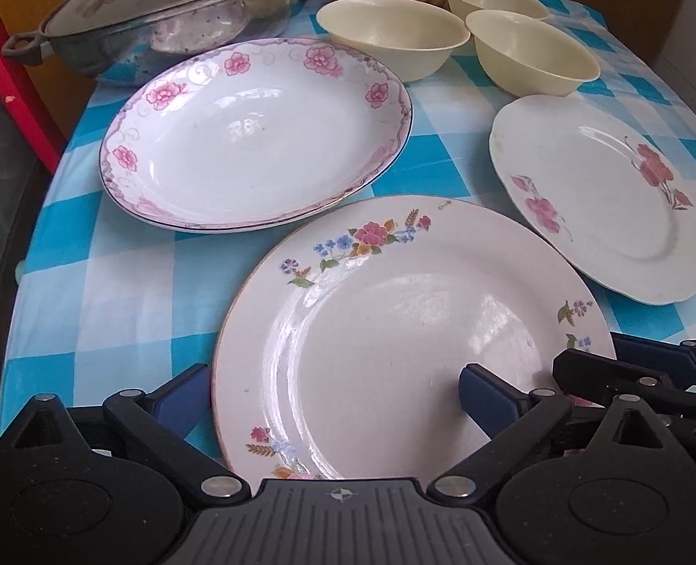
Operator: From this vantage point, how far off is pixel (560, 515)? Use mm. Roughly is fine. Just the number.
Robot: 46
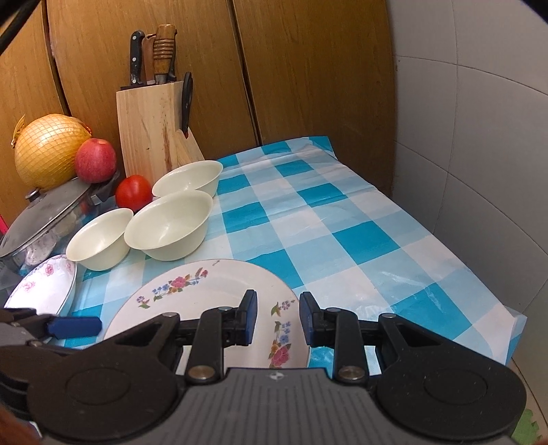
Operator: From this vantage point, how far off is pixel (303, 98)? Use mm. Roughly is fine. Just the number.
Robot: 490
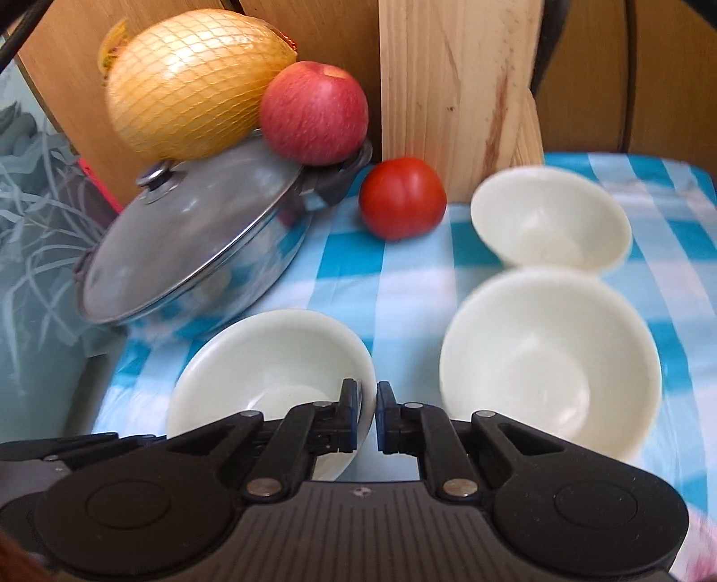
Operator: From this vantage point, how far off is pixel (117, 99)? Use mm. Roughly is fine. Just the number.
Robot: 165
